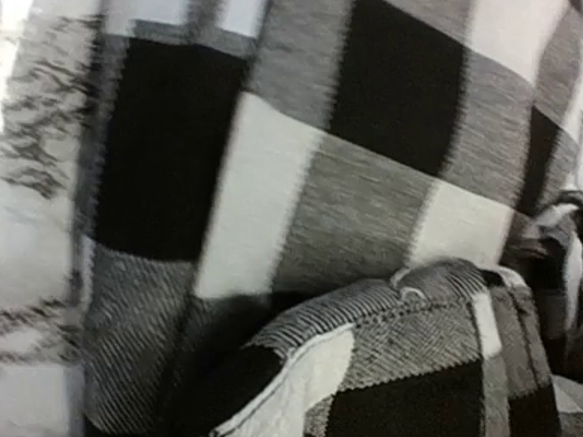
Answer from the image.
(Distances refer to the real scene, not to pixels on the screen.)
Calculate the distance from the point at (359,216) to the point at (326,346).
Answer:
Looks like 2.9 cm.
What is the distance between the camera and the point at (471,322)?
Answer:
Somewhere near 10.8 cm.
Give the depth of the point at (529,47) relative to the camera.
Answer:
Its depth is about 12.2 cm.
